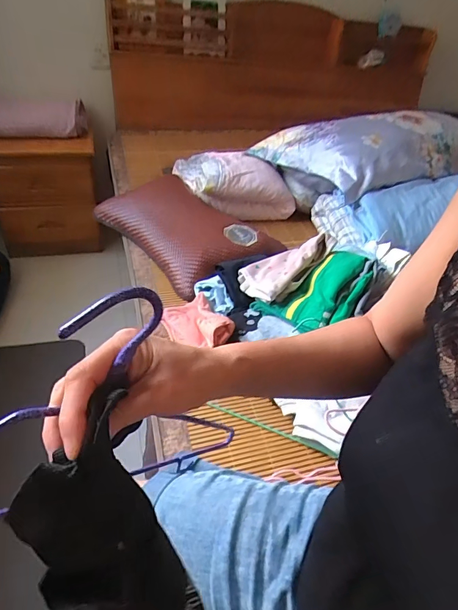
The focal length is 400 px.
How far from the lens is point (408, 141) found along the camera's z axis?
1074 millimetres

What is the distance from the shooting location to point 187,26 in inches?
93.00

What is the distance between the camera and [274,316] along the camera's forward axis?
793 mm

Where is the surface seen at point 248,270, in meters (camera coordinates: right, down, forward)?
(0.042, -0.074, 0.864)

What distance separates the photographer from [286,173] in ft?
4.039

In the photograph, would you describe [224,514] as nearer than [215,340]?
Yes

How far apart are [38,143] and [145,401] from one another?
5.021 feet

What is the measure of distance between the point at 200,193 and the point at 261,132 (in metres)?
1.109

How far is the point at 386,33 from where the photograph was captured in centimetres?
209.4

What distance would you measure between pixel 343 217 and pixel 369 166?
134 mm

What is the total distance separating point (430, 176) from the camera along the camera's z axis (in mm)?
1081

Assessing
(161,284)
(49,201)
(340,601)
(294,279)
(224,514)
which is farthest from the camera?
(49,201)

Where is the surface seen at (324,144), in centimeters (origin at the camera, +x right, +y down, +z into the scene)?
(25.2, -42.3, 106.7)

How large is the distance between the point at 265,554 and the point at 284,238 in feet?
2.822

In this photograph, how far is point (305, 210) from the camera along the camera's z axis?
1211 millimetres

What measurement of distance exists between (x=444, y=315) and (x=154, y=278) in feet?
2.776

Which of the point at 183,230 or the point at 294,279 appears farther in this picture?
the point at 183,230

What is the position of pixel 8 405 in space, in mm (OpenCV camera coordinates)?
(-695, 319, 1275)

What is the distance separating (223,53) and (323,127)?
1340mm

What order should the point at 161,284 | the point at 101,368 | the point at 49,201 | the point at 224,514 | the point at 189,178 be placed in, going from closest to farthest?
the point at 101,368 < the point at 224,514 < the point at 161,284 < the point at 189,178 < the point at 49,201

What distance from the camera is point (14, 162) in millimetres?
1525

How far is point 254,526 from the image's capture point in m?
0.459

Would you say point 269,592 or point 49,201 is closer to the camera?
point 269,592
